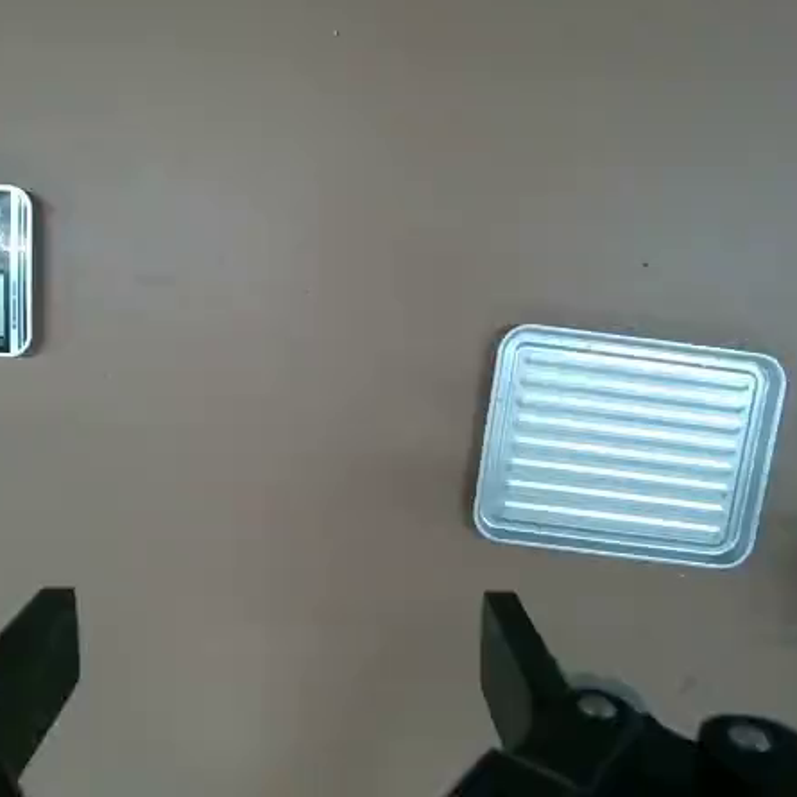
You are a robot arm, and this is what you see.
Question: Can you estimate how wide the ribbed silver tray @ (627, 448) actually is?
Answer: roughly 25.7 cm

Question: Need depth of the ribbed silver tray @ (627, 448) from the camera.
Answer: roughly 62.8 cm

